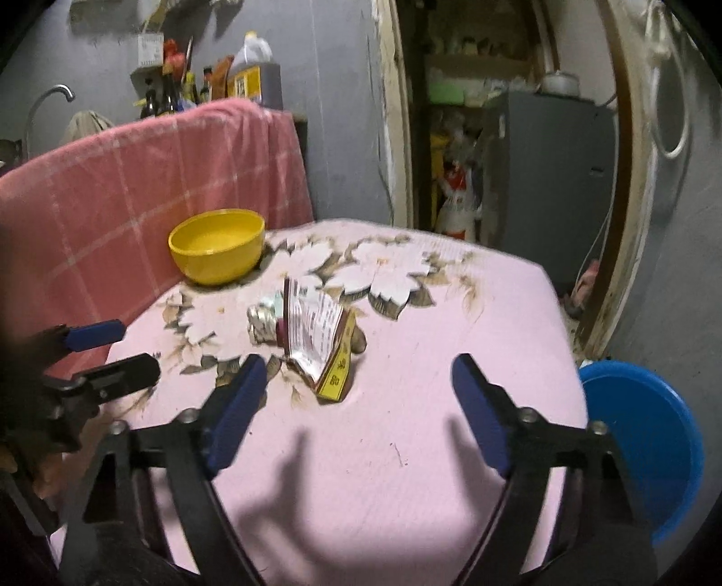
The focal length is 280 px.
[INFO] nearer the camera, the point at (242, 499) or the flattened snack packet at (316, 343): The point at (242, 499).
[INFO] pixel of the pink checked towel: (136, 180)
